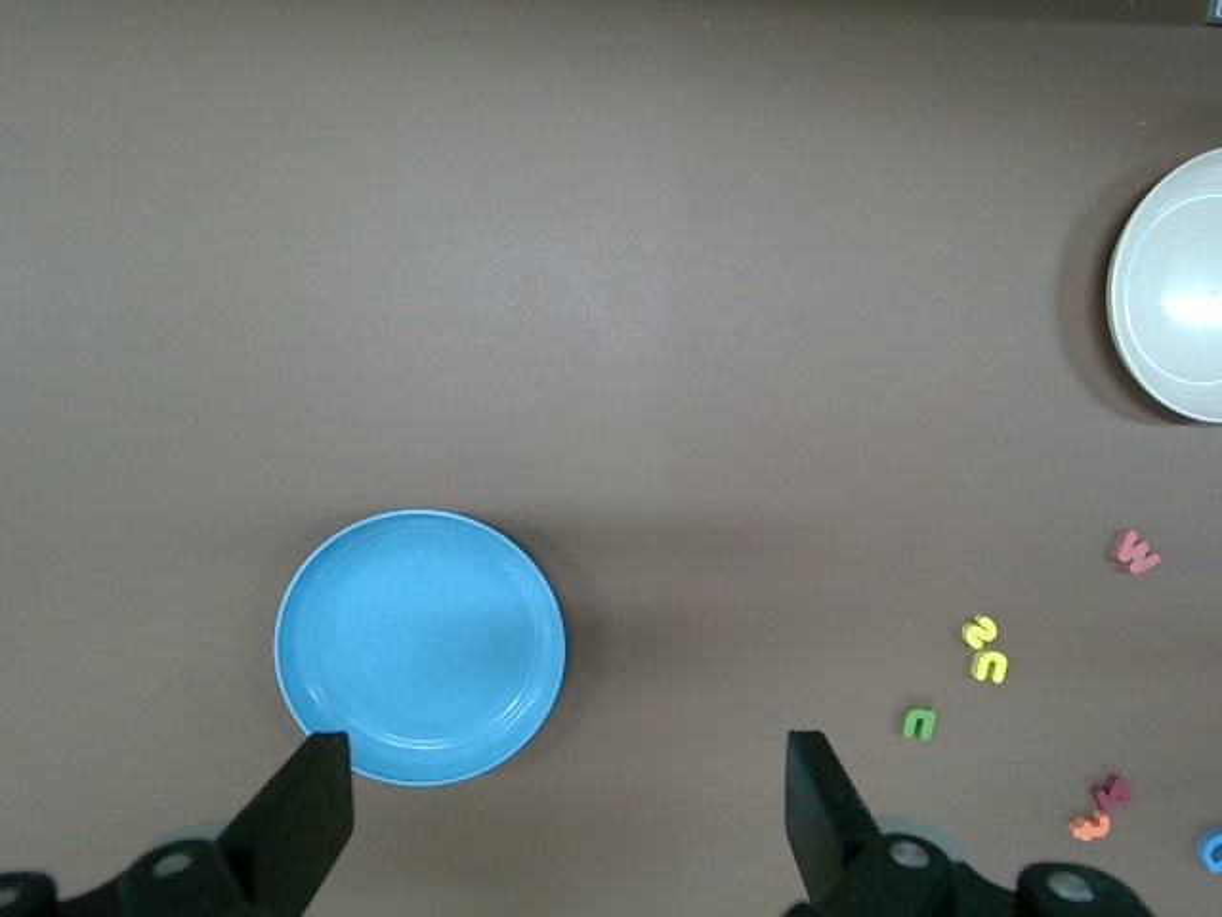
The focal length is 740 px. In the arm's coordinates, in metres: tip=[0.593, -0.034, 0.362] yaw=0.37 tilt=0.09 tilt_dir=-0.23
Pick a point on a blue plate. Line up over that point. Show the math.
Blue plate: pixel (421, 646)
Spot straight below the gripper: (566, 484)
Gap right in the picture: about -0.107 m
Gap up in the picture: about -0.114 m
Picture right, in the arm's axes = (cos(yaw), sin(yaw)) = (cos(0.37), sin(0.37)) = (0.932, 0.362)
Picture up, in the arm's axes = (-sin(yaw), cos(yaw)) = (-0.362, 0.932)
Move = gap right * picture right + gap up * picture up = -0.107 * (0.932, 0.362) + (-0.114) * (-0.362, 0.932) = (-0.058, -0.145) m
Goal = tip + move = (0.593, -0.034) + (-0.058, -0.145) = (0.535, -0.179) m
Distance to move = sqrt((-0.058)^2 + (-0.145)^2) = 0.156 m
Lined up before the move (within 0.02 m)? 0.156 >= 0.02, so no
